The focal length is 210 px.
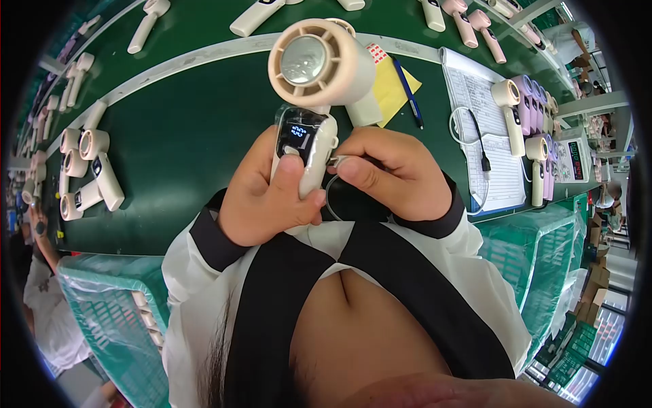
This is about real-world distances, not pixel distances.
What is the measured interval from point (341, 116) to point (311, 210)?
16.7 cm

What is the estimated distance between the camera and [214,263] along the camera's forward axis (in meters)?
0.181

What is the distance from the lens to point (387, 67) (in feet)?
0.868

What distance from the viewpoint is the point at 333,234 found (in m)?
0.215

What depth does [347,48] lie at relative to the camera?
0.083 m

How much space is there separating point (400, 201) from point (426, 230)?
0.258 ft

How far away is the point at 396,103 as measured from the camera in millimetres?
271

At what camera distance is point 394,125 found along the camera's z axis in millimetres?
274

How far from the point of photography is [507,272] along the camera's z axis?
0.339 m

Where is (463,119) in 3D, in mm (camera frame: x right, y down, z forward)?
(243, -154, 283)

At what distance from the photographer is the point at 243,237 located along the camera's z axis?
16.0 cm

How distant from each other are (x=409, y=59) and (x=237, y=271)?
39.4cm

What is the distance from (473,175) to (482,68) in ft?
0.818

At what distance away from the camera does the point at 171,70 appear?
223 mm

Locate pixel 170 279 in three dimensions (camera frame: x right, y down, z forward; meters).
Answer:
(-0.199, 0.093, 0.203)

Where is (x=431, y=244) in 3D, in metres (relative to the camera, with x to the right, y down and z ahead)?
(0.110, 0.038, 0.193)
